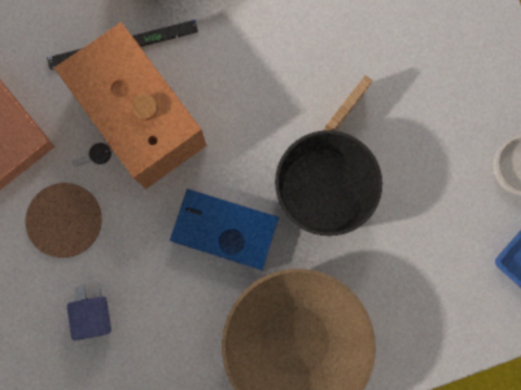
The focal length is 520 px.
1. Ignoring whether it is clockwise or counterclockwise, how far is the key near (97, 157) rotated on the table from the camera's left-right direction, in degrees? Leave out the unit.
12
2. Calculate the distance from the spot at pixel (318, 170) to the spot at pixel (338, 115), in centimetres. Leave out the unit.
6.8
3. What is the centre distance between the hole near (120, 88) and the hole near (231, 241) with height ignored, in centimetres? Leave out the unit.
20.2
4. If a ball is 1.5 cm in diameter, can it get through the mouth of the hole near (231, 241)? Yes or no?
yes
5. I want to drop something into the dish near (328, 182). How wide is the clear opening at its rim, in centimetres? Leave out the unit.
11.1
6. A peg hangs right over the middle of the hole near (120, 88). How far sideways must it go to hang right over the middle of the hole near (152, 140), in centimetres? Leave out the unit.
6.8
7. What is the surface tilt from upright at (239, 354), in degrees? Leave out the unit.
43
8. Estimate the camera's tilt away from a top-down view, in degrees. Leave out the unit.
10
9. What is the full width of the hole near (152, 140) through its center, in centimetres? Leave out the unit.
1.1
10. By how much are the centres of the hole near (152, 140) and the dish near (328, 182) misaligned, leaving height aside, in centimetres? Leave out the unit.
19.5
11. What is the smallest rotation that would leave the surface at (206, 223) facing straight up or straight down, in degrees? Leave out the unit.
0
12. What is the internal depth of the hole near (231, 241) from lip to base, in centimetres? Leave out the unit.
1.3
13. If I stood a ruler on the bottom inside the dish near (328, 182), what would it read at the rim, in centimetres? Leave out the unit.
4.5
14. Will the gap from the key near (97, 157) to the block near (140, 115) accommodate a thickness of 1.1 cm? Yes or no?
no
